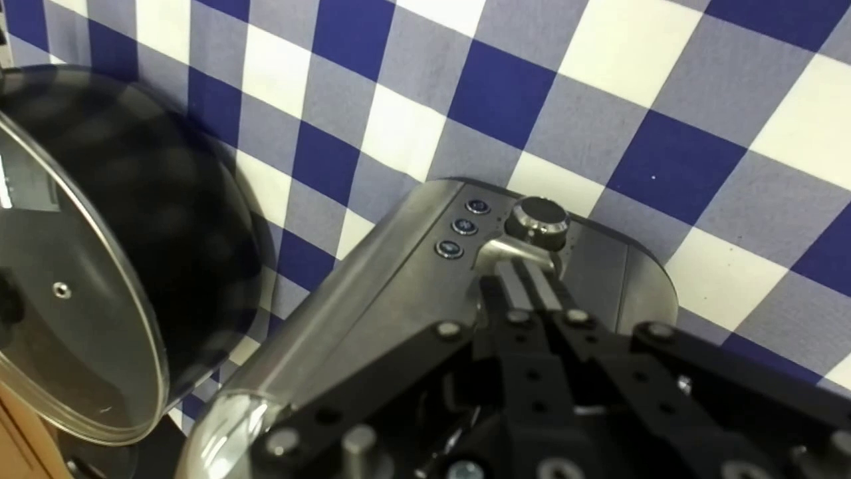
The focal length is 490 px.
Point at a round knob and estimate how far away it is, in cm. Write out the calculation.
Location: (539, 218)
Edge pixels: (511, 210), (566, 232)
Apparent size = sqrt((566 - 511)**2 + (232 - 210)**2) = 59 px
True size ~ 2.4 cm
Distance from the camera = focal length * true size / apparent size = 490 * 2.4 / 59 = 19.9 cm
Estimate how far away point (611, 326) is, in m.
0.176
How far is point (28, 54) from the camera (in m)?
0.376
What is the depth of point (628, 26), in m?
0.208
